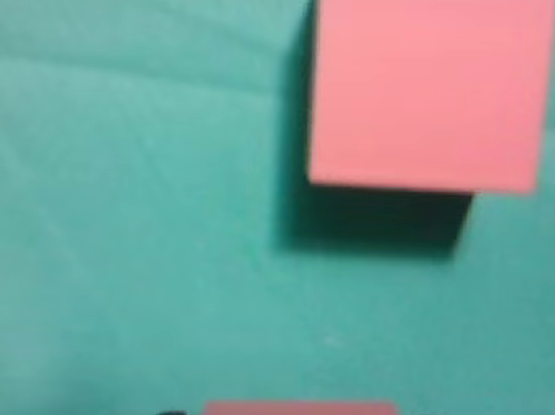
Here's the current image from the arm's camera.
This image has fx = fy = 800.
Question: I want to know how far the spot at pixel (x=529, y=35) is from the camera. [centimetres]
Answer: 10 cm.

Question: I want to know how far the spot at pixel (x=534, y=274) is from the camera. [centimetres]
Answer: 14 cm.

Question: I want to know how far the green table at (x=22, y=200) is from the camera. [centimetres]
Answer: 14 cm.

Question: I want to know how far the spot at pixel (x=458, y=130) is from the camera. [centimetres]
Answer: 10 cm.

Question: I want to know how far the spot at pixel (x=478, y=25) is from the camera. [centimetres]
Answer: 10 cm.

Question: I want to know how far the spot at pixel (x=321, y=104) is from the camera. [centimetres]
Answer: 10 cm.

